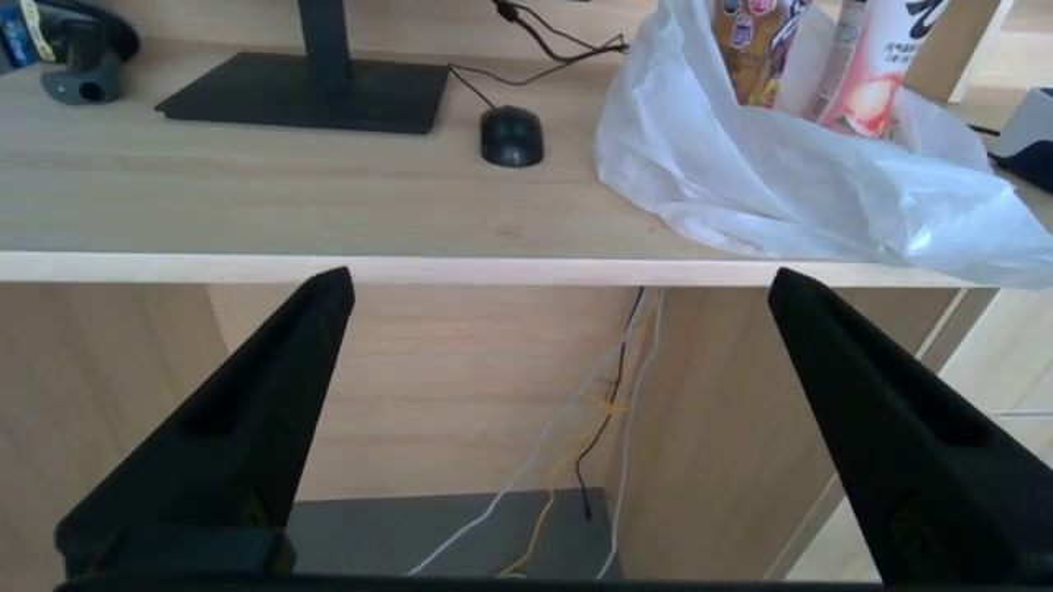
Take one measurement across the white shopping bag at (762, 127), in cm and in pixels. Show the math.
Physical size ≈ 28.9 cm
Endpoints: (605, 108), (983, 155)
Size in the image = √((983 - 605)² + (155 - 108)²) = 381 px
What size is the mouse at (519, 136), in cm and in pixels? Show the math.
Physical size ≈ 4.8 cm
Endpoints: (481, 136), (542, 136)
Size in the image = 542 - 481 = 61 px
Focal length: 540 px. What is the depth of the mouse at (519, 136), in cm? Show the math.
Distance from the camera = focal length · physical size / size in the image = 540 · 4.8 / 61 = 42.5 cm
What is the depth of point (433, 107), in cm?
49.2
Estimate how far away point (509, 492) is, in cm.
122.2
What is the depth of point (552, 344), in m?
0.985
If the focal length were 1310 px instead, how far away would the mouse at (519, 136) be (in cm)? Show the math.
Distance from the camera = focal length · physical size / size in the image = 1310 · 4.8 / 61 = 103.1 cm
